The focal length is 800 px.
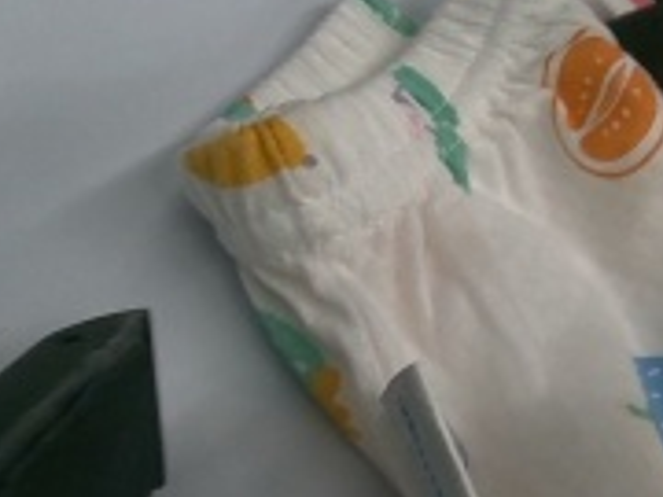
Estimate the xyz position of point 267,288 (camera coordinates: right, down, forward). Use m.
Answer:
(-0.009, 0.006, 0.121)

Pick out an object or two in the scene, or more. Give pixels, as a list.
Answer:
- care label (447,465)

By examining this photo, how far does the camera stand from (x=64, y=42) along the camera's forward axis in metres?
0.147

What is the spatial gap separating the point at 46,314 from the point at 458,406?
60mm

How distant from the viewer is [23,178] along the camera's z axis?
130 millimetres

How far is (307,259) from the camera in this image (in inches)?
4.57

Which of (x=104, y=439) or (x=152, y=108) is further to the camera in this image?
(x=152, y=108)

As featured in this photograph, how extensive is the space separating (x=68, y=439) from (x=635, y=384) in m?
0.086

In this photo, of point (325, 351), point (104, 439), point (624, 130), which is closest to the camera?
point (104, 439)

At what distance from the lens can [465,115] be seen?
5.65 inches

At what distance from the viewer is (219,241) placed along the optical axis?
134 mm

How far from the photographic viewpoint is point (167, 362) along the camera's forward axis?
0.394ft

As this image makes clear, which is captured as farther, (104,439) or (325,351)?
(325,351)

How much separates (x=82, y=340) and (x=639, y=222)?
0.320ft

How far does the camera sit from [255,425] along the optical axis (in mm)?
119

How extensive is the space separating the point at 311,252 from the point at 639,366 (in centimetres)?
5.7

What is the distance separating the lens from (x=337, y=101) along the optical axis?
12.1cm

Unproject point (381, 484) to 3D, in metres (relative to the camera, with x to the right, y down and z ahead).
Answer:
(0.008, 0.036, 0.119)
